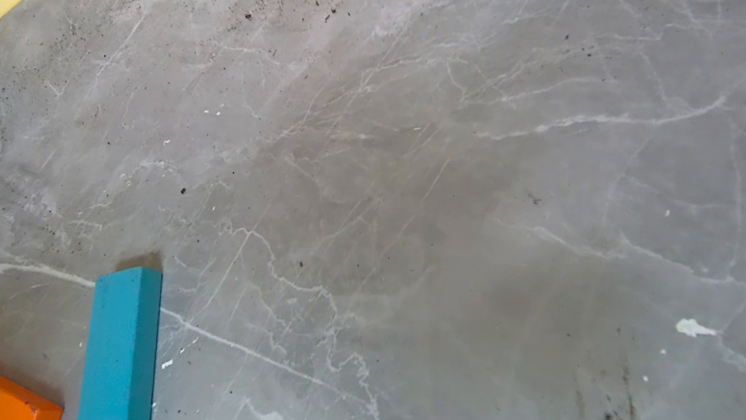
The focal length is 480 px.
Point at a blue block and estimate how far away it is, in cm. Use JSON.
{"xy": [116, 386], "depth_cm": 21.1}
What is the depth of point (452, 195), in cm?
19.7
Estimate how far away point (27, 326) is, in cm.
27.0
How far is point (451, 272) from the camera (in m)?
0.187
